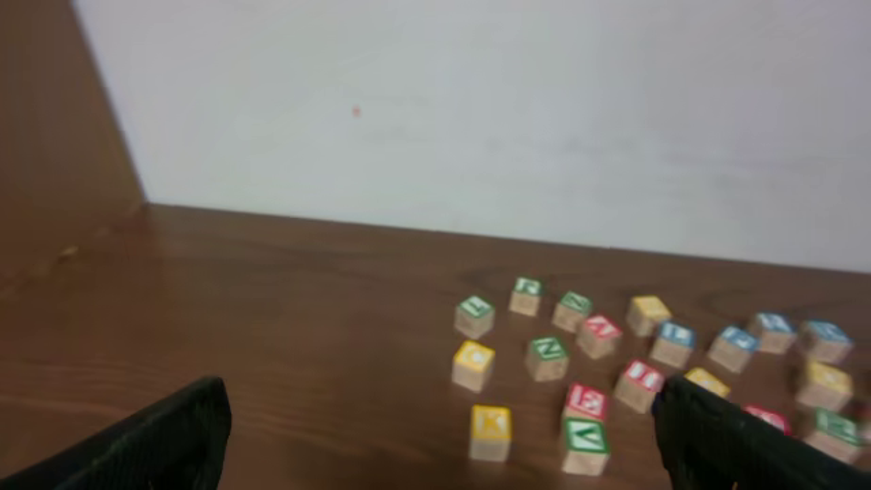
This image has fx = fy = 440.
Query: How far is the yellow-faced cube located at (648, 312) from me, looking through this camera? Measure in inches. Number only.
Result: 18.7
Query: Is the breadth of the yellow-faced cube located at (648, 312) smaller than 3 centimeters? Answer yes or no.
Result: no
